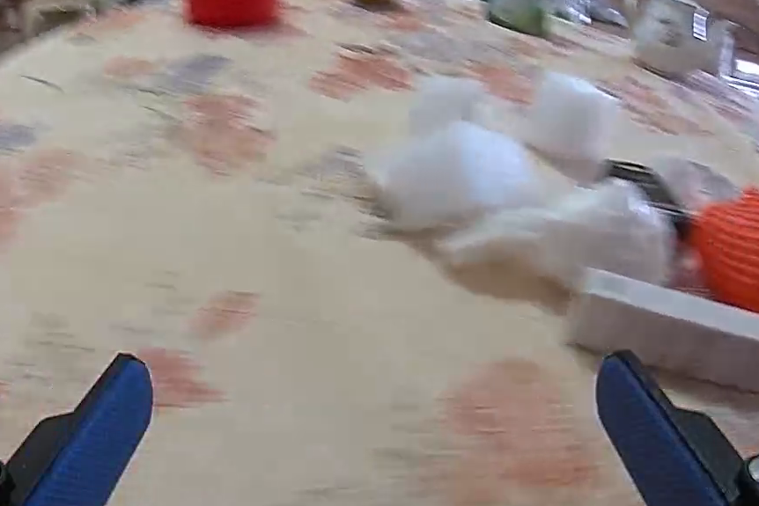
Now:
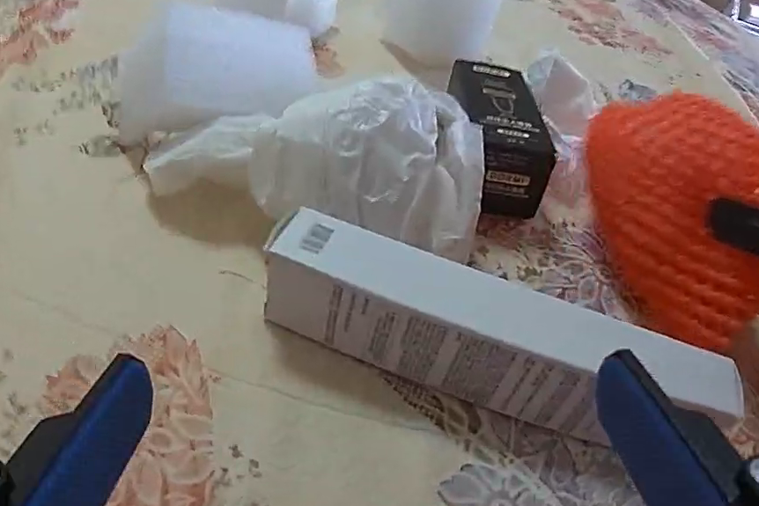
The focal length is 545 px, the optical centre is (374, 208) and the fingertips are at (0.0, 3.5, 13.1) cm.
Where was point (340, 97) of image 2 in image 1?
[595, 195]
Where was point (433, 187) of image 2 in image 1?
[656, 251]
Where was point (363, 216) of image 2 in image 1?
[623, 271]
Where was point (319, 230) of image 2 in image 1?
[611, 281]
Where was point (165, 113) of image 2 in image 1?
[461, 208]
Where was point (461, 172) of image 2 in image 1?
[663, 240]
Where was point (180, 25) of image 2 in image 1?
[462, 141]
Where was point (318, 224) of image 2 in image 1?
[608, 278]
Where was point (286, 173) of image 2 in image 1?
[571, 247]
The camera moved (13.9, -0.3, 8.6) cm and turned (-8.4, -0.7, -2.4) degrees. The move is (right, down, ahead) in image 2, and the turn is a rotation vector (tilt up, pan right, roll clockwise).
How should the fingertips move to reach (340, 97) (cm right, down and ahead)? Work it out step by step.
In image 1: (595, 195)
Lens distortion: too large to triangulate
Depth ≈ 19.1 cm
Right of the camera = (x − centre x) × depth ÷ focal length = (340 − 374) × 19.1 ÷ 545 = -1.2 cm
Down from the camera = (y − centre y) × depth ÷ focal length = (97 − 208) × 19.1 ÷ 545 = -3.9 cm
From the fingertips = (right, down, depth) − fingertips = (-1.2, -3.9, 19.1) − (0.0, 3.5, 13.1) = (-1.2, -7.4, 6.0) cm
Is that point where the fingertips would close? no
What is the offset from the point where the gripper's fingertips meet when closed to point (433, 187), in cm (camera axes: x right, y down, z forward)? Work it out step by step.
In image 1: (656, 251)
Lens distortion: too large to triangulate
Depth ≈ 19.0 cm
Right of the camera = (x − centre x) × depth ÷ focal length = (433 − 374) × 19.0 ÷ 545 = 2.1 cm
Down from the camera = (y − centre y) × depth ÷ focal length = (187 − 208) × 19.0 ÷ 545 = -0.7 cm
From the fingertips = (right, down, depth) − fingertips = (2.1, -0.7, 19.0) − (0.0, 3.5, 13.1) = (2.1, -4.2, 5.9) cm
Is that point where the fingertips would close? no
